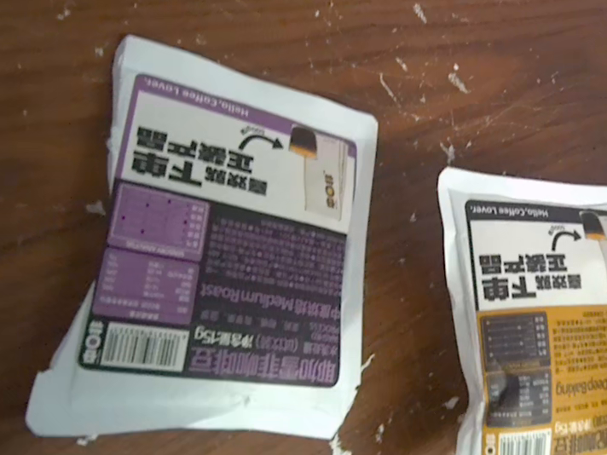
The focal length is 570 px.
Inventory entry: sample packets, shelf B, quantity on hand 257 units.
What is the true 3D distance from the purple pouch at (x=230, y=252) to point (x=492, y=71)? 163 mm
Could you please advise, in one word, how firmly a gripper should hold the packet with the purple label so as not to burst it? Gently
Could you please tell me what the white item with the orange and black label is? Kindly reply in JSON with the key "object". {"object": "coffee sachet"}
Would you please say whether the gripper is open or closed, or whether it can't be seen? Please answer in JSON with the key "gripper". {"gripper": "not visible"}
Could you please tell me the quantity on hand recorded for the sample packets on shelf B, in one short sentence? The quantity on hand is 257 units.
